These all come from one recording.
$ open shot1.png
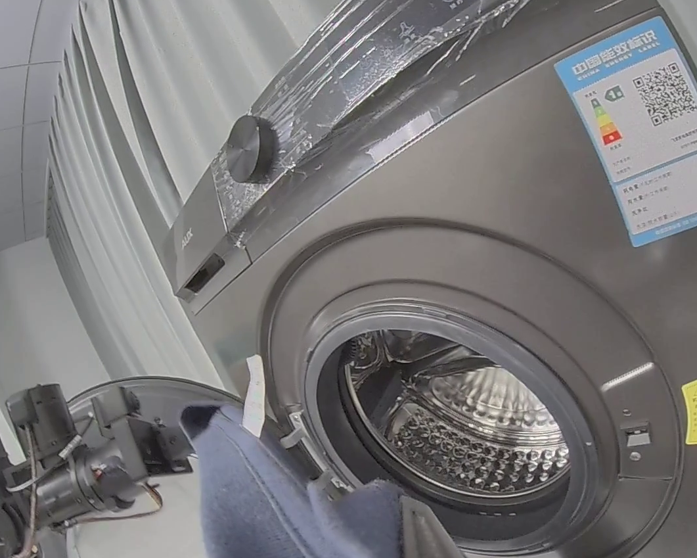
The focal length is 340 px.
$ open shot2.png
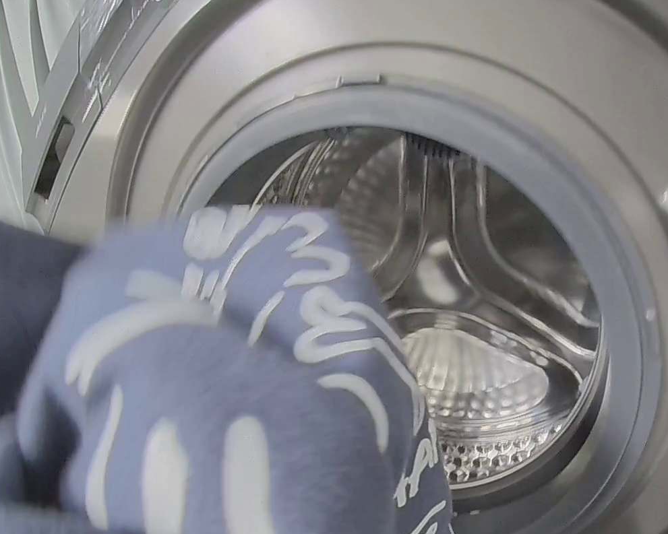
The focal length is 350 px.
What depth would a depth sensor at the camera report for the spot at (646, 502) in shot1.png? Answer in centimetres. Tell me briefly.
About 18.0 cm.
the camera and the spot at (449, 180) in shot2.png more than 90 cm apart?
no
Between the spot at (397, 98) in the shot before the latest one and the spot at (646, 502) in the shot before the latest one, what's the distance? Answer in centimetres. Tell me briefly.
Roughly 37.0 cm.
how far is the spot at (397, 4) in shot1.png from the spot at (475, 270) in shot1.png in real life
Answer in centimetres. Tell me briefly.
18.8 cm or so.
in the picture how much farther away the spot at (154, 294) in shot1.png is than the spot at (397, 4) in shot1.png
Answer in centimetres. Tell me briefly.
131.9 cm farther.
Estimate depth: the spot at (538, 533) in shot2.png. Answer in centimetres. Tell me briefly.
Somewhere near 15.2 cm.
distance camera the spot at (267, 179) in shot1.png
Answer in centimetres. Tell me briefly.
That's 29.8 cm.
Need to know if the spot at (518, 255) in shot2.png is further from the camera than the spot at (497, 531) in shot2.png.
yes
